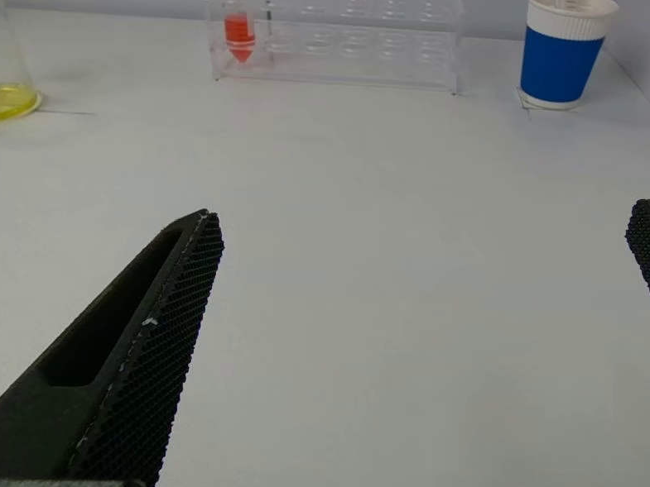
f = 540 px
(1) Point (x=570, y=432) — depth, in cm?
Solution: 23.1
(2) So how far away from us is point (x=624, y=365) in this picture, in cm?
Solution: 25.8
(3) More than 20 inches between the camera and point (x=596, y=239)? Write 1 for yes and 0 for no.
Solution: 0
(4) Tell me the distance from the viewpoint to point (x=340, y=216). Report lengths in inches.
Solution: 14.2
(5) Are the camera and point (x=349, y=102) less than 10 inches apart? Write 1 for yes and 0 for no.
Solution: 0
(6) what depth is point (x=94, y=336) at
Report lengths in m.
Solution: 0.093
